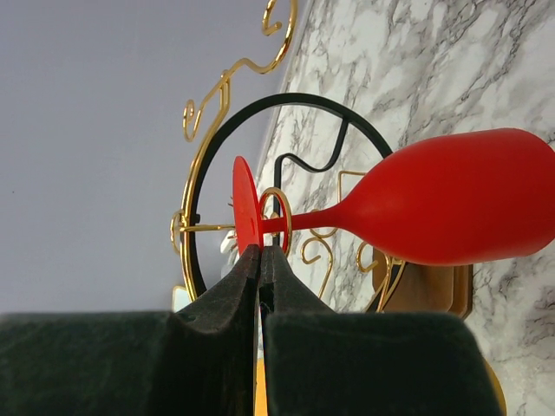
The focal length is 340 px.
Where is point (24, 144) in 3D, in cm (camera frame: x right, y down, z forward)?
(-46.2, -11.9, 61.2)

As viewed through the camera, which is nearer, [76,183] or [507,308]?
[507,308]

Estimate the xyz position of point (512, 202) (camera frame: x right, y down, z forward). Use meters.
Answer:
(0.112, -0.003, 0.162)

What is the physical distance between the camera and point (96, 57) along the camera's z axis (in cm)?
58.1

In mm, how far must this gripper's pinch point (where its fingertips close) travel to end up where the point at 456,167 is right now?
102

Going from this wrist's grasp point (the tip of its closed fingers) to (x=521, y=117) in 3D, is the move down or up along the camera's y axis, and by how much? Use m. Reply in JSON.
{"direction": "up", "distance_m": 0.106}

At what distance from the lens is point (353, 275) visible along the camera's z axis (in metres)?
0.522

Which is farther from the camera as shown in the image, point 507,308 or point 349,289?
point 349,289

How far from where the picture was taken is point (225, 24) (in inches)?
25.01

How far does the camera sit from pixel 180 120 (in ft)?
2.316

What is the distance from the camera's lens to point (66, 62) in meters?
0.568

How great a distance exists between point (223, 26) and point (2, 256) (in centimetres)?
66.1

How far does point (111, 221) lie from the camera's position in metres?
0.775

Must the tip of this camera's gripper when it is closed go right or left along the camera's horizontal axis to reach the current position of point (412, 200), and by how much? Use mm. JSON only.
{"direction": "right", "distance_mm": 72}

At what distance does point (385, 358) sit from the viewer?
0.104 feet

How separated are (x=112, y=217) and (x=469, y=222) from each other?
0.769 metres

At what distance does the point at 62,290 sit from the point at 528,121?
0.963m

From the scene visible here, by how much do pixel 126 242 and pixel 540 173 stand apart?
2.729 feet

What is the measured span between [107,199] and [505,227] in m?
0.754

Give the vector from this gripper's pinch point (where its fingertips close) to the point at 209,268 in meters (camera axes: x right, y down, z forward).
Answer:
(-0.195, 0.152, 0.840)

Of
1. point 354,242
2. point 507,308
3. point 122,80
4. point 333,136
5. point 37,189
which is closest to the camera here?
point 507,308

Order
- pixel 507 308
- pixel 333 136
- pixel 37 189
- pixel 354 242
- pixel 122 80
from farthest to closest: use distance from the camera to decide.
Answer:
pixel 37 189
pixel 122 80
pixel 333 136
pixel 354 242
pixel 507 308

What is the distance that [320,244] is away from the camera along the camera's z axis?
1.964 ft

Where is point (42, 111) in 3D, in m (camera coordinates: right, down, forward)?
(-0.416, -0.173, 0.594)

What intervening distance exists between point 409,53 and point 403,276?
285mm

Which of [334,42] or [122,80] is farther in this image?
[122,80]

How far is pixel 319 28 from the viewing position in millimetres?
617
